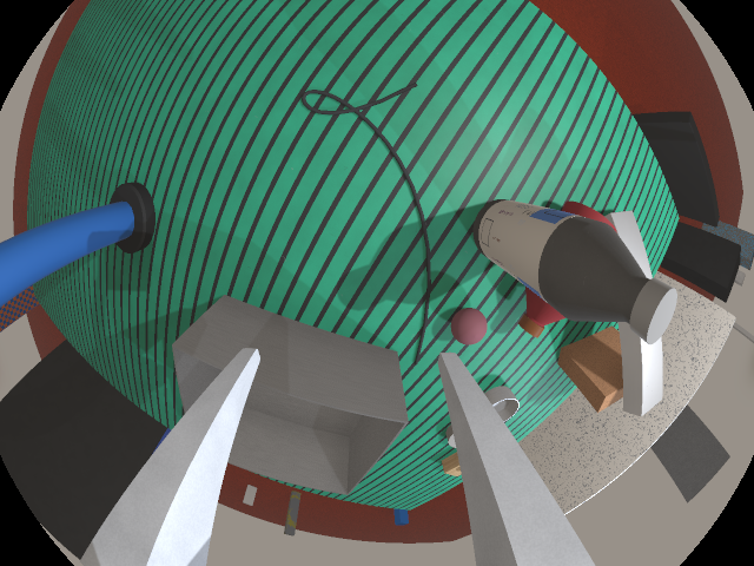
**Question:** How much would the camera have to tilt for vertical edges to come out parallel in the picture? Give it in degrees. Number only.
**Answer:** 68

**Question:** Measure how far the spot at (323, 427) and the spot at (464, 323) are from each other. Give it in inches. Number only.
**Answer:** 10.5

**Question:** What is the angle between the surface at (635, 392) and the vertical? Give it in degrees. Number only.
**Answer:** 0

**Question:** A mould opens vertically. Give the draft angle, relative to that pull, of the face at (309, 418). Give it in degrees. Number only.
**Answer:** 90

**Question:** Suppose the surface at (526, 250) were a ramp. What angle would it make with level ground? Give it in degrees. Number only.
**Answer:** 90

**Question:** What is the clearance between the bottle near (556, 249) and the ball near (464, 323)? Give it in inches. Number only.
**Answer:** 2.1

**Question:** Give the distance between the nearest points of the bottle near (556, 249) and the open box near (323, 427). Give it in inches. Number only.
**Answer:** 5.8

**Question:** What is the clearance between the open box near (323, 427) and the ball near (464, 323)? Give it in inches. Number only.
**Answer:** 2.6

